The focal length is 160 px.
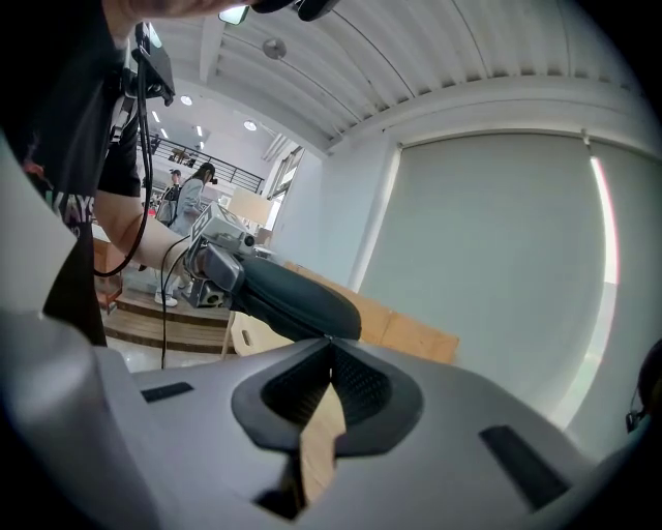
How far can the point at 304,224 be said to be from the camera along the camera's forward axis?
84.77 inches

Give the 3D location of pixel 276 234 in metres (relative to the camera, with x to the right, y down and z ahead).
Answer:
(-1.062, -0.542, 2.943)

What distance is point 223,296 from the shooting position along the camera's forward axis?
0.691 feet

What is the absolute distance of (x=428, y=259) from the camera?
3.270ft

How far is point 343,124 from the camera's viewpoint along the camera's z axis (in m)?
1.692

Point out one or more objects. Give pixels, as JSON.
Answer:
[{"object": "case", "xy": [280, 295]}]

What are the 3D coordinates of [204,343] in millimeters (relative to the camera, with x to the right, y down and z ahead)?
(-1132, 726, 1075)

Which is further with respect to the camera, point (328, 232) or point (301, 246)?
point (301, 246)

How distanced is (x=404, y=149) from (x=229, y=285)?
1932 mm

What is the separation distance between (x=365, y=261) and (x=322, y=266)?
0.480m

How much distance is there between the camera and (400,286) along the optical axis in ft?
3.610

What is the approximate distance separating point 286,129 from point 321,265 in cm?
186.0

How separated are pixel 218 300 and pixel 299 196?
2691 mm

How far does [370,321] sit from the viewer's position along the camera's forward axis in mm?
987

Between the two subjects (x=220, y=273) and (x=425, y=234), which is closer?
(x=220, y=273)

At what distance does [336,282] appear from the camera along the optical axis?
1385 millimetres

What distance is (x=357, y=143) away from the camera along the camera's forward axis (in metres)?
1.688

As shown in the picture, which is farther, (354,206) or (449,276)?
(354,206)
